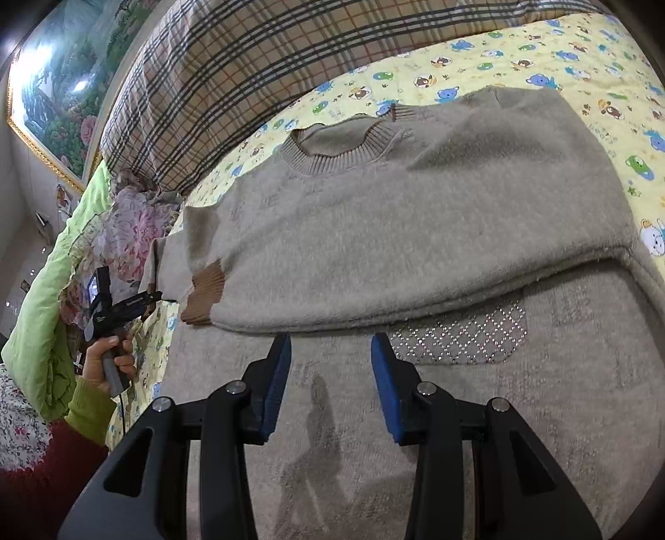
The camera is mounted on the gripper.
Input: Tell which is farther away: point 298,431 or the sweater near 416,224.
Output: The sweater near 416,224.
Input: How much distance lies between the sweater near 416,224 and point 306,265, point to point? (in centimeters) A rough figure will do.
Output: 9 cm.
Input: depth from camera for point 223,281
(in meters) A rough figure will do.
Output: 0.28 m.
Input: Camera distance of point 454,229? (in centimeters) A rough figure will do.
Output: 15 cm.
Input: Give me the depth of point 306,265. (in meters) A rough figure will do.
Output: 0.21 m.
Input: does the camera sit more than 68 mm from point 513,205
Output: Yes.
